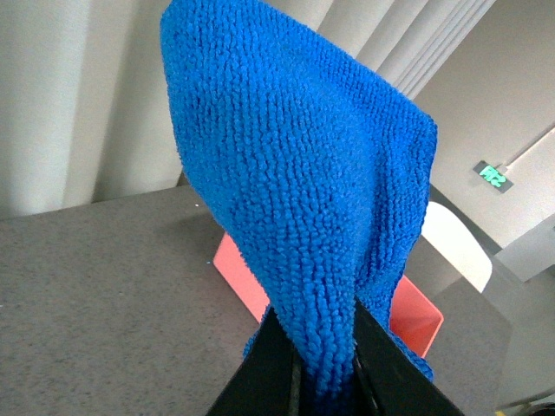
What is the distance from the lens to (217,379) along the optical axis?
1.407 ft

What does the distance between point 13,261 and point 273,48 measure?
46.3cm

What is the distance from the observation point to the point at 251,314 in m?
0.523

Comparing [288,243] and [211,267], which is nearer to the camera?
[288,243]

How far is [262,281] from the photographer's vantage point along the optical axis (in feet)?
0.248

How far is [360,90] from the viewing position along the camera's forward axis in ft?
0.441

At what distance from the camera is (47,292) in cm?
41.3

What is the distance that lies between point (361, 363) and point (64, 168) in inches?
18.53

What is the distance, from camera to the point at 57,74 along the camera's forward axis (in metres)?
0.341

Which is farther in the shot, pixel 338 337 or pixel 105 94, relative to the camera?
pixel 105 94

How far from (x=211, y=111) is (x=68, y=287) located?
0.434m

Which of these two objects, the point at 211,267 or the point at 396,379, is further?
the point at 211,267

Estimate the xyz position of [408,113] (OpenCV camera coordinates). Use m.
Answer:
(0.053, -0.040, 0.139)

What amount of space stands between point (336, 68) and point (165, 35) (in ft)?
0.211

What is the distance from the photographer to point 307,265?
0.234ft

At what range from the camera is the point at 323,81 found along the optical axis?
0.408ft

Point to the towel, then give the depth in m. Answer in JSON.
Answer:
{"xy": [295, 199], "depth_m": 0.077}

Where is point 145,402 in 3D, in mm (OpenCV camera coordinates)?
(-144, 206, 374)
